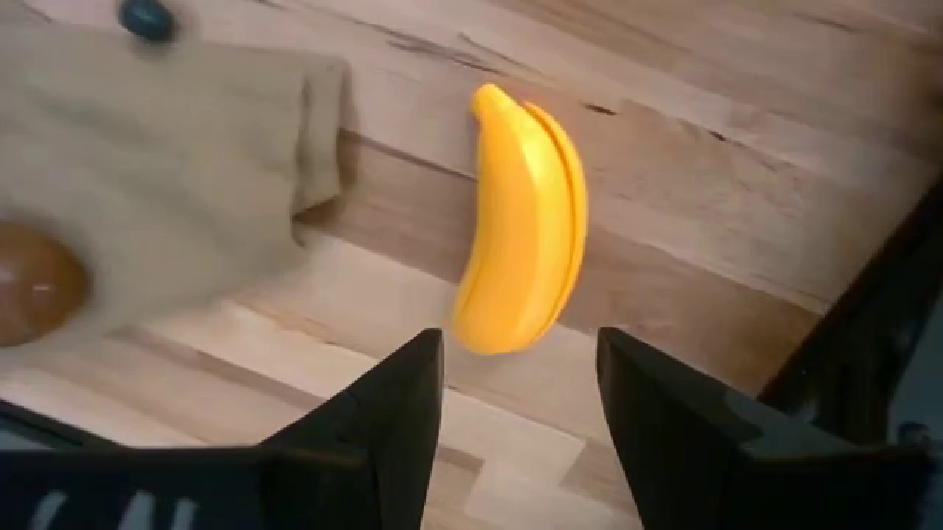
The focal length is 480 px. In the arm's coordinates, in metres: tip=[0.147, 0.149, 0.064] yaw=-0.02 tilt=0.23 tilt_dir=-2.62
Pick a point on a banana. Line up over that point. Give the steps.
Banana: pixel (519, 278)
Where the gripper would land: (545, 263)
Offset right in the picture ≈ -0.008 m
Offset up in the picture ≈ -0.006 m
Picture right, in the arm's axes = (cos(yaw), sin(yaw)) = (cos(-0.02), sin(-0.02)) = (1.000, -0.020)
Picture up, in the arm's axes = (-sin(yaw), cos(yaw)) = (0.020, 1.000)
Move = offset right * picture right + offset up * picture up = -0.008 * (1.000, -0.020) + (-0.006) * (0.020, 1.000) = (-0.008, -0.006) m
Target = tip + move = (0.147, 0.149) + (-0.008, -0.006) = (0.139, 0.143) m
Length of the move = sqrt((-0.008)^2 + (-0.006)^2) = 0.010 m
Lined up to begin with (within 0.02 m)? 0.010 < 0.02, so yes
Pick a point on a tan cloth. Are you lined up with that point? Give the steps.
Tan cloth: pixel (168, 153)
Where the gripper would land: (545, 263)
Offset right in the picture ≈ -0.140 m
Offset up in the picture ≈ 0.024 m
Picture right, in the arm's axes = (cos(yaw), sin(yaw)) = (cos(-0.02), sin(-0.02)) = (1.000, -0.020)
Picture up, in the arm's axes = (-sin(yaw), cos(yaw)) = (0.020, 1.000)
Move = offset right * picture right + offset up * picture up = -0.140 * (1.000, -0.020) + 0.024 * (0.020, 1.000) = (-0.140, 0.027) m
Target = tip + move = (0.147, 0.149) + (-0.140, 0.027) = (0.007, 0.176) m
Length of the move = sqrt((-0.140)^2 + 0.027^2) = 0.143 m
Lined up (within 0.02 m)? 0.143 >= 0.02, so no
